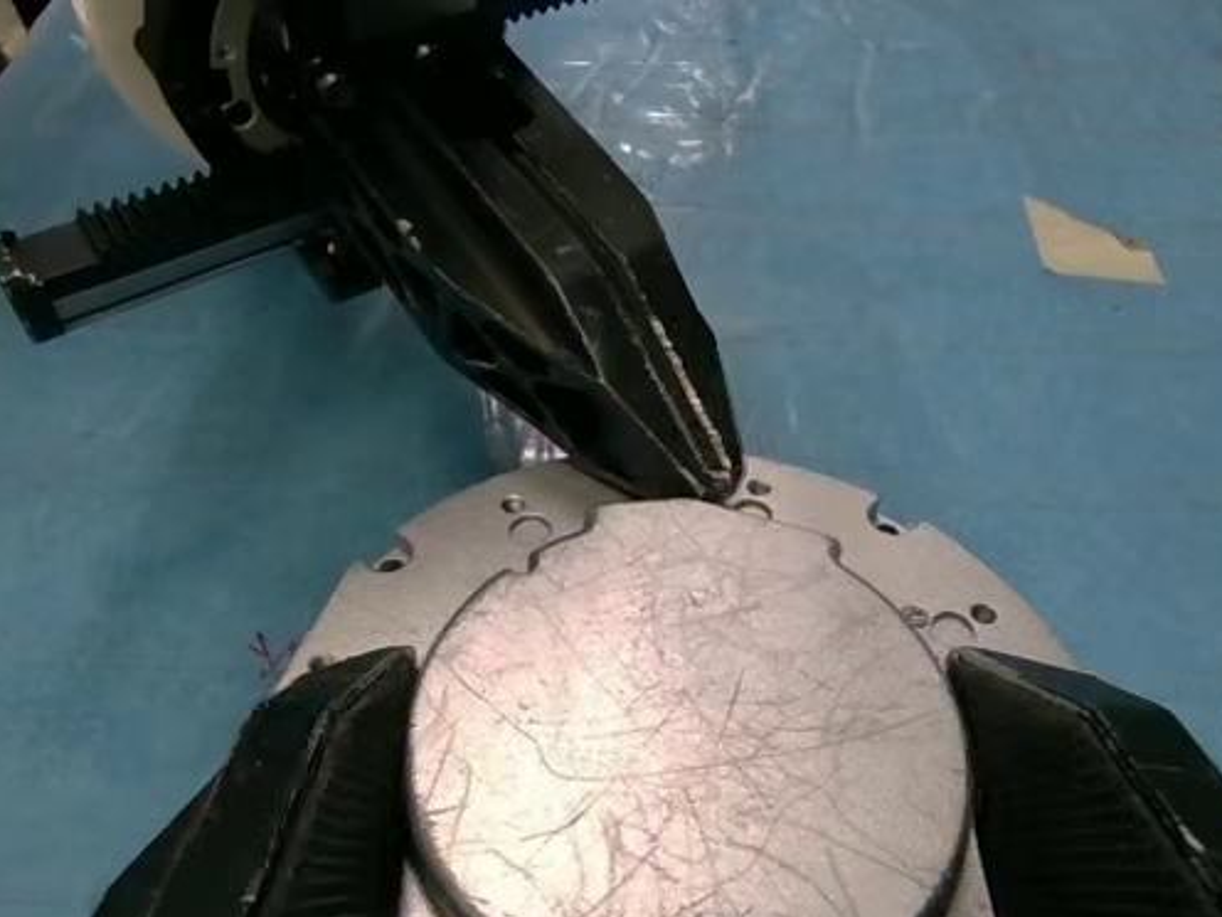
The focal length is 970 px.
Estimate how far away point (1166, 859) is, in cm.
6.6
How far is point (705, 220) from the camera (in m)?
0.221
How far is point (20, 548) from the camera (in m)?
0.169
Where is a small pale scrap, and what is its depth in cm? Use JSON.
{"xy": [1080, 247], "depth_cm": 21.2}
